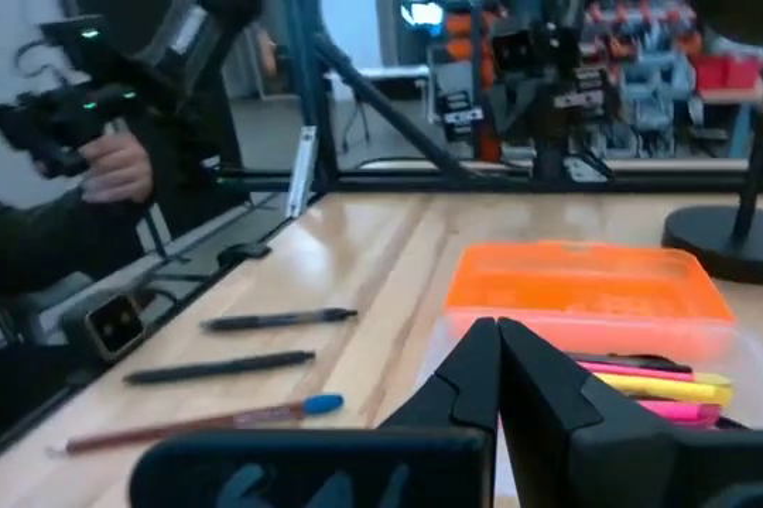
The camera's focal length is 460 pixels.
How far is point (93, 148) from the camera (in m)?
0.45
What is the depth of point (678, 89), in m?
1.82
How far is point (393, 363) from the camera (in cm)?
34.8
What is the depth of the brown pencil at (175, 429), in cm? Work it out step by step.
Actual size ≈ 18.4 cm
Endpoints: (49, 452), (342, 401)
Apparent size = sqrt((342 - 49)^2 + (452 - 401)^2) = 297 px
Distance = focal length * actual size / apparent size = 460 * 18.4 / 297 = 28.5 cm
